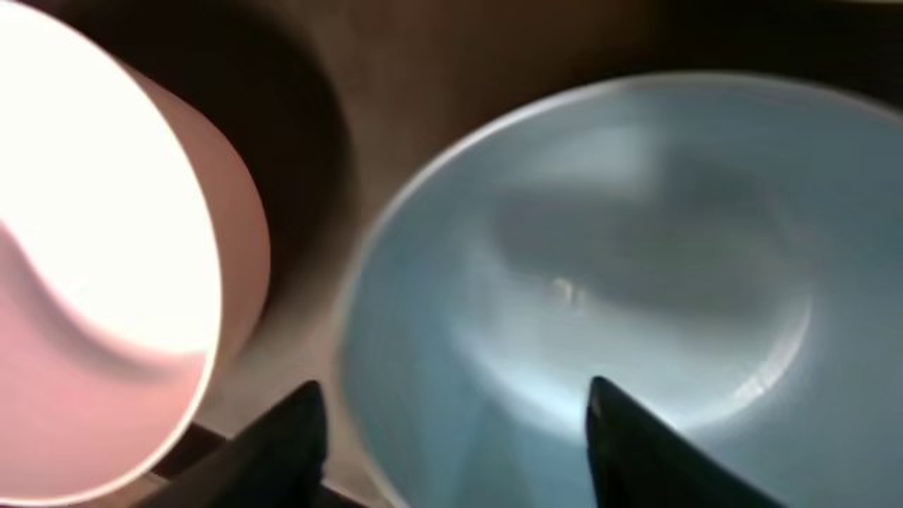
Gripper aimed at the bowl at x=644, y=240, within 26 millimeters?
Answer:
No
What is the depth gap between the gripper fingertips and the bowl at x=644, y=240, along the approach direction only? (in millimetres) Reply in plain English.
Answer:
The gripper's remaining advance to be level with the bowl at x=644, y=240 is 49 millimeters.
